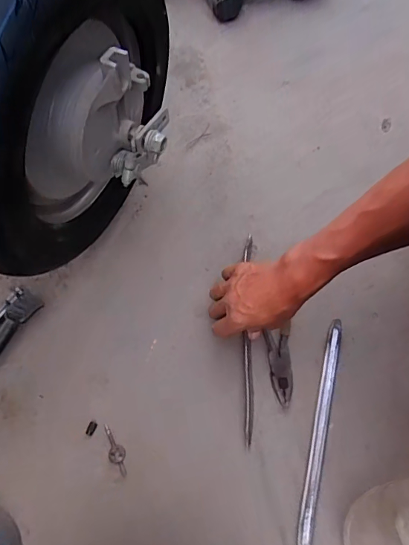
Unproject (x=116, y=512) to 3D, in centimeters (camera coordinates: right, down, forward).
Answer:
(-10.6, 29.1, 54.0)

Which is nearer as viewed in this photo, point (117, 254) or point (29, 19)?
point (29, 19)

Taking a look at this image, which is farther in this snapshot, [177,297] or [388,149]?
[388,149]

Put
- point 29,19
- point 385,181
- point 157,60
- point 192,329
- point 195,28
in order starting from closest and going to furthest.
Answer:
1. point 29,19
2. point 385,181
3. point 157,60
4. point 192,329
5. point 195,28

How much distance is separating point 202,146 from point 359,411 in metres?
0.484

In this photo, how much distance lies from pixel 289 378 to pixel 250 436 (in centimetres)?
8.9

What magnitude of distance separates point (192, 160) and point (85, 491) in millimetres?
516

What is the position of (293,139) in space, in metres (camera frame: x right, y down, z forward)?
(0.155, -0.232, 0.727)

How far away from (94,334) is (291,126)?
47.7 cm

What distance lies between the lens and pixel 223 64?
0.792m

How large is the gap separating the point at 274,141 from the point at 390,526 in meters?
0.572

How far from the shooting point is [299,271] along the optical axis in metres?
0.491

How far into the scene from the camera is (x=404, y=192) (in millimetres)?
417

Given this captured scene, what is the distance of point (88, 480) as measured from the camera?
0.563 metres

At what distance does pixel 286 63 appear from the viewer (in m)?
0.773

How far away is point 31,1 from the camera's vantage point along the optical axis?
1.028 ft

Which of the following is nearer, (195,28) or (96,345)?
(96,345)

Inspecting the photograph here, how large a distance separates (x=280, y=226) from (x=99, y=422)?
385 millimetres

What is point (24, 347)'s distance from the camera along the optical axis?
0.636m

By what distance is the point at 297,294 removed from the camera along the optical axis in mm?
497

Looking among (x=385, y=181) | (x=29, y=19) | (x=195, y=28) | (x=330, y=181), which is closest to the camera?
(x=29, y=19)

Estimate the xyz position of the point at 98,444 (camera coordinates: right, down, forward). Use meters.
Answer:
(-0.138, 0.224, 0.576)

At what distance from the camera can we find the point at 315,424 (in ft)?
1.855
